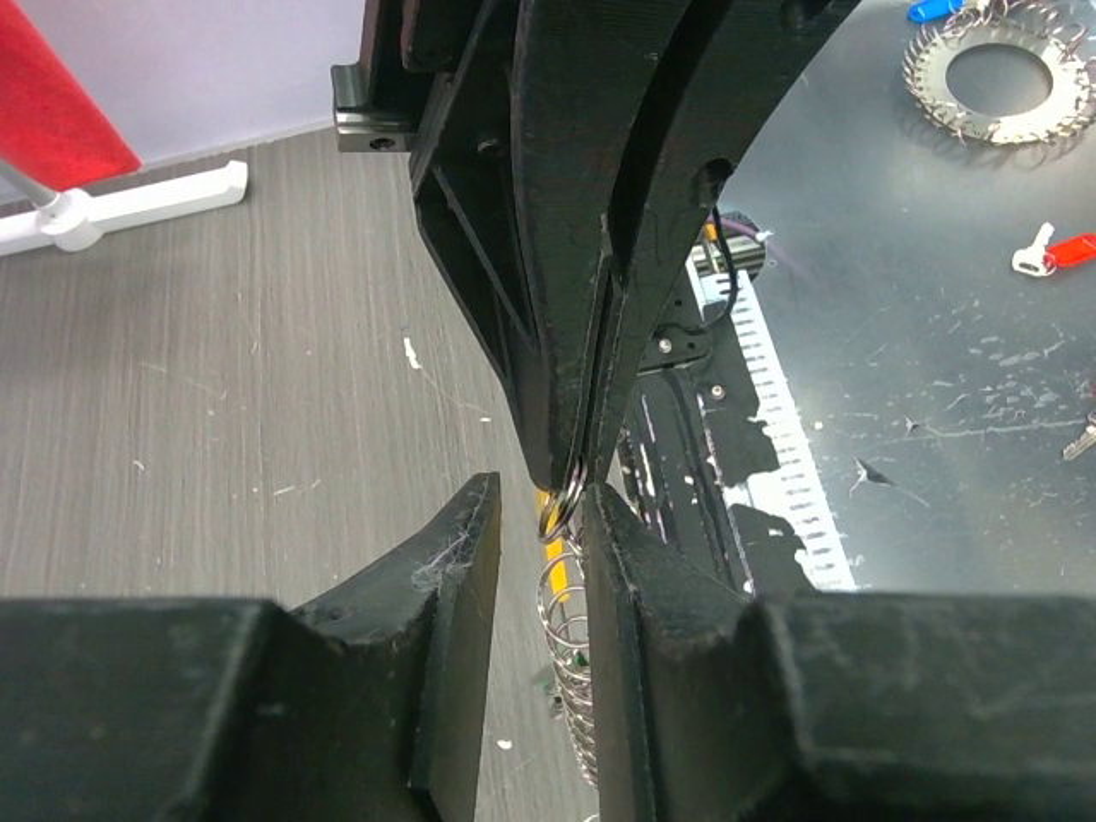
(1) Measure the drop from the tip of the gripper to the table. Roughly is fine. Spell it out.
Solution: thirty-four centimetres
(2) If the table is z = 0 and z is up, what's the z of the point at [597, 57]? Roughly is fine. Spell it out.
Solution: forty-two centimetres
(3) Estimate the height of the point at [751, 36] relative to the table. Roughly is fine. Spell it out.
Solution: forty-one centimetres
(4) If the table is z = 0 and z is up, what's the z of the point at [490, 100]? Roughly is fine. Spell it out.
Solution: forty centimetres
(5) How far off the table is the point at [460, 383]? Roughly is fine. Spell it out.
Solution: zero centimetres
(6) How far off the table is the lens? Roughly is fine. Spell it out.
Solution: forty-nine centimetres
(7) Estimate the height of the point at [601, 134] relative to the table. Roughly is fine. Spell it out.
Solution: forty centimetres
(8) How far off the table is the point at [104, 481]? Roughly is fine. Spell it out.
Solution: zero centimetres
